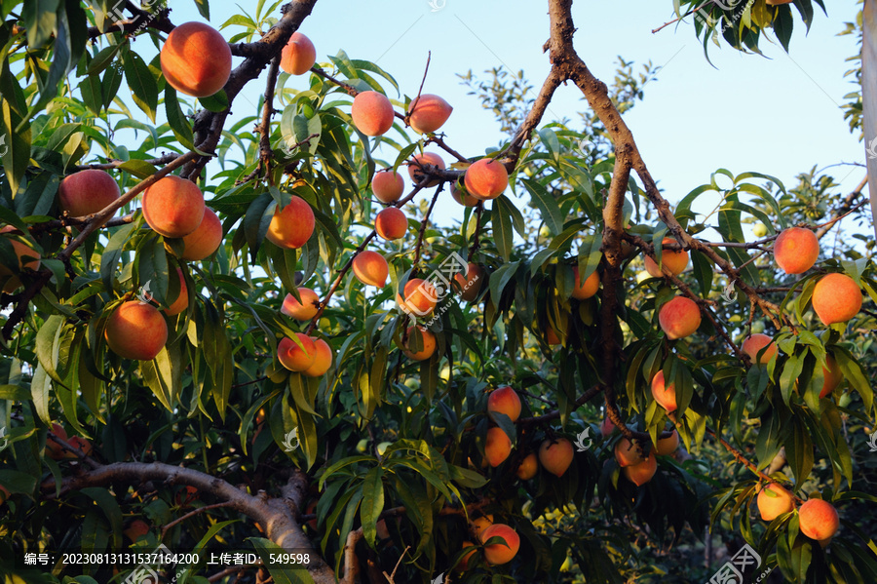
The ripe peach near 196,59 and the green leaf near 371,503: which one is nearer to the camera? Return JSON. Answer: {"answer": "ripe peach"}
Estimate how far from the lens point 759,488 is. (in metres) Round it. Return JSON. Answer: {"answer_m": 1.4}
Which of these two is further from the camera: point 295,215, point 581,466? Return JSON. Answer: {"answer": "point 581,466"}
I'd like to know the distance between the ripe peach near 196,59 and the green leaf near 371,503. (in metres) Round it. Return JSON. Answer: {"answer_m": 0.6}
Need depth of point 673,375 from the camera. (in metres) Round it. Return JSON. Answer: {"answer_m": 1.2}
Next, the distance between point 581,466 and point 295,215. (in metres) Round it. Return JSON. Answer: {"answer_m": 0.8}
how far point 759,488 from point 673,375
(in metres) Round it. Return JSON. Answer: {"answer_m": 0.3}
